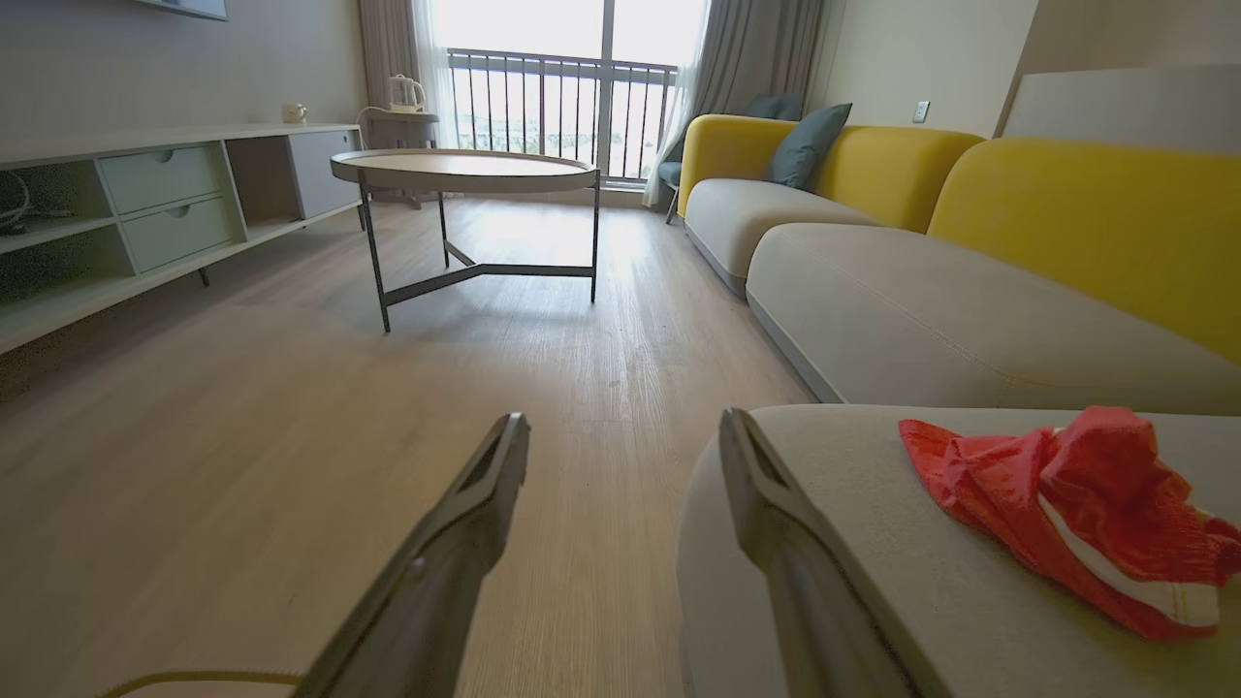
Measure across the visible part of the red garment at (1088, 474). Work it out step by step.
Real span ≈ 10.9 cm
Edges: (1032, 568), (1127, 410)
Span in pixels = √((1127 − 1032)² + (568 − 410)²) = 184 px
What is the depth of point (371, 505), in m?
0.819
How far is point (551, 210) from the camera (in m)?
3.199
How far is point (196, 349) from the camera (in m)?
1.280
